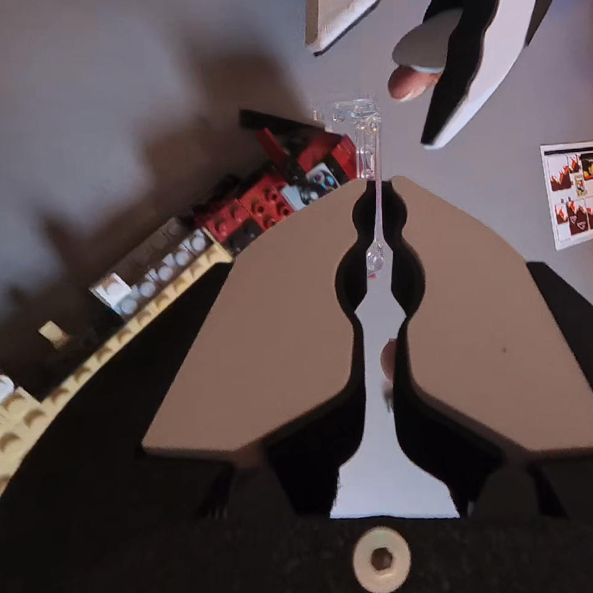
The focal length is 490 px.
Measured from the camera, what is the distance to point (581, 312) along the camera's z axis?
7.8cm

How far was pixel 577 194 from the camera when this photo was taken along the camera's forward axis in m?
0.372

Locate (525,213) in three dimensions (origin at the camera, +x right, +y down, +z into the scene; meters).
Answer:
(0.170, -0.062, 0.333)

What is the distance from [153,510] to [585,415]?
0.184ft

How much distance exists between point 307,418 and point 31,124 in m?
0.163

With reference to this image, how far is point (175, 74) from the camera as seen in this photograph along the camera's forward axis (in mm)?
204

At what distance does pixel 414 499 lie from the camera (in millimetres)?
282

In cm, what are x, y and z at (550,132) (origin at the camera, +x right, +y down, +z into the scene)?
(20.5, -13.2, 35.0)

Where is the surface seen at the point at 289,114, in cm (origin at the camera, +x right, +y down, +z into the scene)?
(-0.2, -9.0, 23.2)

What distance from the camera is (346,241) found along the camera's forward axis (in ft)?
0.330

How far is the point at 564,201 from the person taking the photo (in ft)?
1.185

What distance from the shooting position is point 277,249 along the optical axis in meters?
0.101

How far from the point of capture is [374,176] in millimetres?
136

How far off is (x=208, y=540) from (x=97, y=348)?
0.141 meters

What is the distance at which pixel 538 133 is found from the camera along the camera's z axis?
34.1 cm
